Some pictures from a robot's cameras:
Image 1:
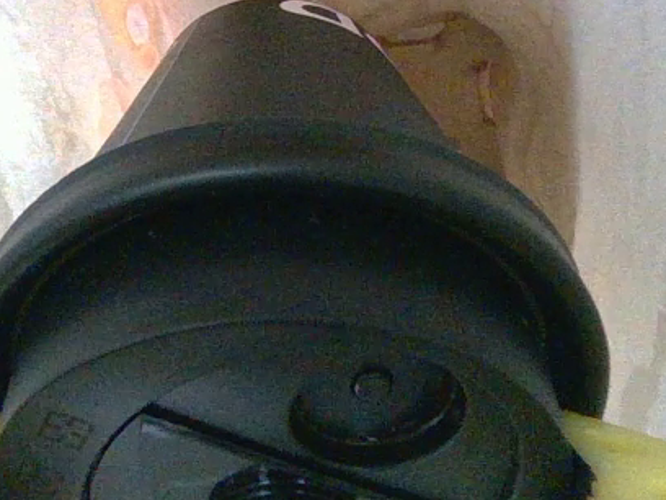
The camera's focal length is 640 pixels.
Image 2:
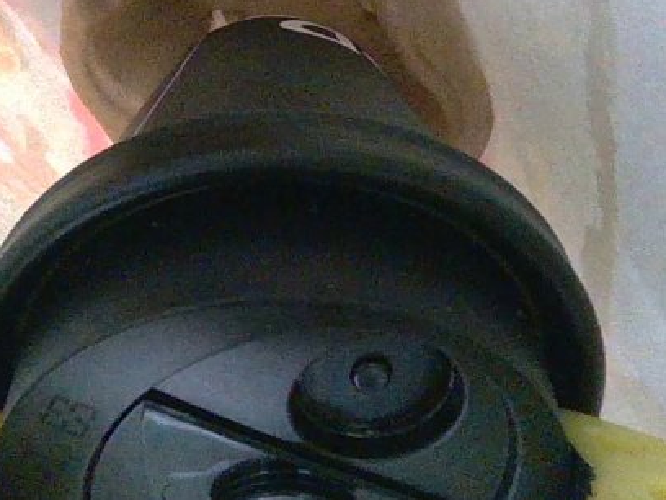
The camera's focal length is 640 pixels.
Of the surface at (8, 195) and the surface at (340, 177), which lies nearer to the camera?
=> The surface at (340, 177)
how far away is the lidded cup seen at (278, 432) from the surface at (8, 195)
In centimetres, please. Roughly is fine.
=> ~19 cm
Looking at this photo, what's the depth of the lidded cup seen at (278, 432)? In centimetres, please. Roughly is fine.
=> ~8 cm
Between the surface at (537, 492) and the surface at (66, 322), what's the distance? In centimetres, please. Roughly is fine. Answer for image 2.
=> ~6 cm
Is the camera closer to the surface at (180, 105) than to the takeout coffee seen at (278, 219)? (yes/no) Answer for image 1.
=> No
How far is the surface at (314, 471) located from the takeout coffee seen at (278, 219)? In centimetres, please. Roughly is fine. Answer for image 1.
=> ~3 cm
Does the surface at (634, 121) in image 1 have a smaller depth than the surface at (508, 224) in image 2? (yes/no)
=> No
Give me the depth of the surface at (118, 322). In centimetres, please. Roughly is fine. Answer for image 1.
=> ~7 cm
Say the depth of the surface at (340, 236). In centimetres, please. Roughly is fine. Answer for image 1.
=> ~7 cm
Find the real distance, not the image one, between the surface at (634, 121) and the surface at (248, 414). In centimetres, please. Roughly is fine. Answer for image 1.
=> ~22 cm
